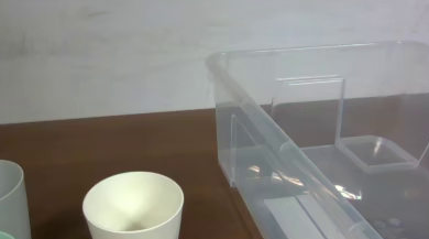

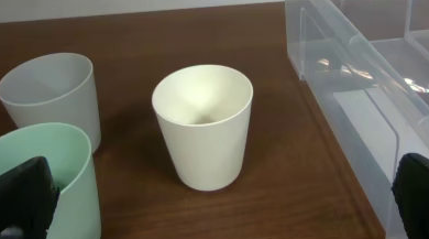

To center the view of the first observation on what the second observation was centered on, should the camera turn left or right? Left
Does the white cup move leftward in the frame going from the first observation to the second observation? No
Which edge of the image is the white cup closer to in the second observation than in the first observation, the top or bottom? Top
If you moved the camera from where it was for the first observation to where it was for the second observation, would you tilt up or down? Down
